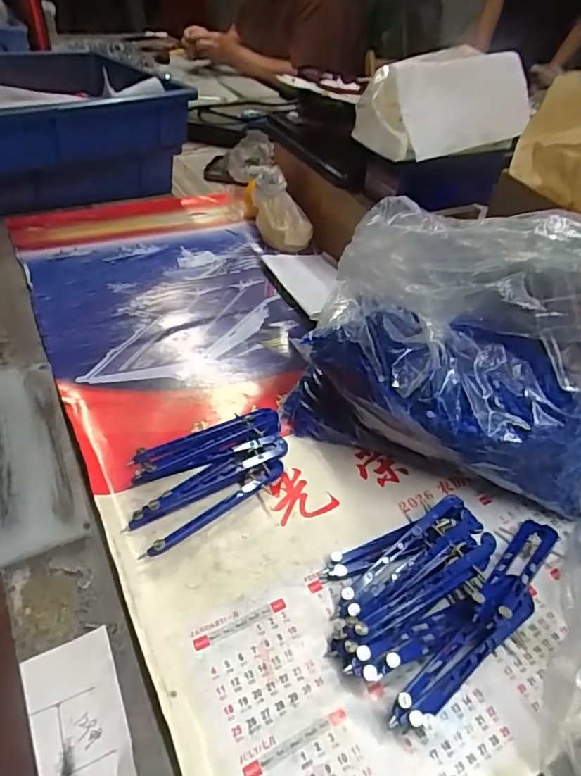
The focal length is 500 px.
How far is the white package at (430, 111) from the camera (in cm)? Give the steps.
Opposite edges: (351, 132), (529, 98)
Actual size ~ 19.1 cm
Apparent size = sqrt((529 - 351)**2 + (132 - 98)**2) = 181 px
Depth = focal length * actual size / apparent size = 500 * 19.1 / 181 = 52.8 cm
